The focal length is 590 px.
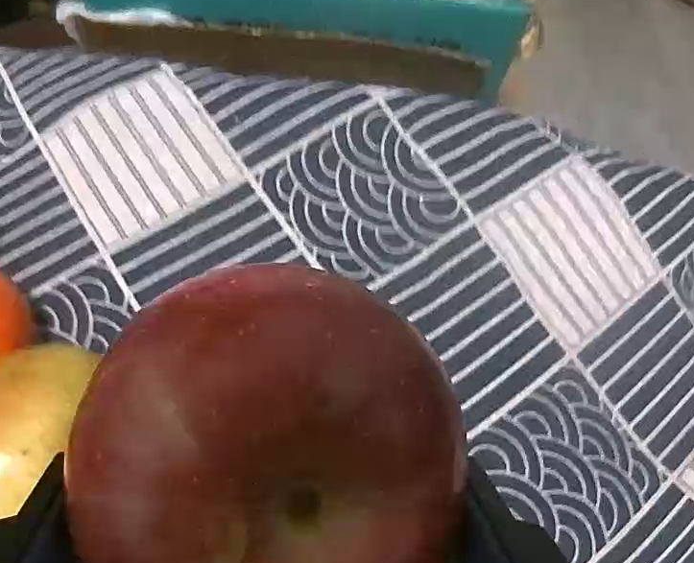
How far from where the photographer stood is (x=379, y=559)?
82mm

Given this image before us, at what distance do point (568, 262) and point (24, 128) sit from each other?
0.269 m

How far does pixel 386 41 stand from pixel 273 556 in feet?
1.371

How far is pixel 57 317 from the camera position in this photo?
8.73 inches

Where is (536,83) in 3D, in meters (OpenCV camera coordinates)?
(0.346, -0.353, 0.988)

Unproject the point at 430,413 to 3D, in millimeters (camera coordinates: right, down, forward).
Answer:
(13, 20, 90)

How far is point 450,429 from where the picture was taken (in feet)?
0.307

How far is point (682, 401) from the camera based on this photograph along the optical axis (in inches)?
9.53

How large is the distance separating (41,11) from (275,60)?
50.3 centimetres

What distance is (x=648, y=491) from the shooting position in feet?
0.714

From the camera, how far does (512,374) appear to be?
0.793 ft

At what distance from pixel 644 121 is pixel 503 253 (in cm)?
92.3

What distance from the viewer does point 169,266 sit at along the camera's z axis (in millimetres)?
242

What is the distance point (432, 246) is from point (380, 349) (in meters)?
0.175

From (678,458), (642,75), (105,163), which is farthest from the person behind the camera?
(642,75)

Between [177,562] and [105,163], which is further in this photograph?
[105,163]

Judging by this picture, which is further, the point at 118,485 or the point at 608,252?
the point at 608,252

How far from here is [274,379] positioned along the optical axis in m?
0.080

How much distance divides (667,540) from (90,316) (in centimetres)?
26.0

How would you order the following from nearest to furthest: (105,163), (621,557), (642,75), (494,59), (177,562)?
(177,562) < (621,557) < (105,163) < (494,59) < (642,75)

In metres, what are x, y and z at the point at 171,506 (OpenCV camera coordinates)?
(-0.024, 0.031, 0.074)

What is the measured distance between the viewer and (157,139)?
0.259 metres
